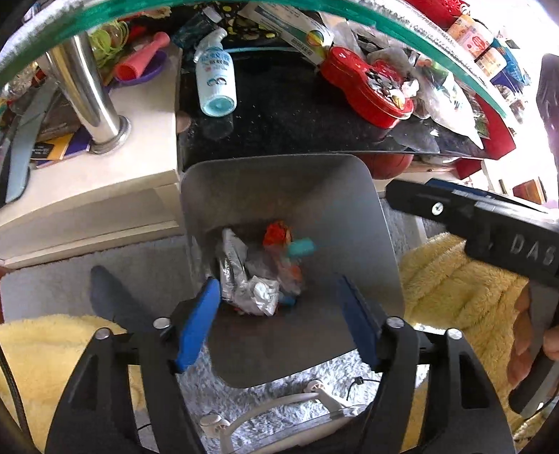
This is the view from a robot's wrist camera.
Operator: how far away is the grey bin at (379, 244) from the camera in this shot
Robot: 8.2 in
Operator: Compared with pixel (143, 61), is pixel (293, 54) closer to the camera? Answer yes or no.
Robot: no
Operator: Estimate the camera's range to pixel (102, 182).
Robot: 6.0 in
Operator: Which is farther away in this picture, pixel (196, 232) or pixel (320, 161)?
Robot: pixel (320, 161)
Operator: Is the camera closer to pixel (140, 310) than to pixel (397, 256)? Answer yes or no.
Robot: yes
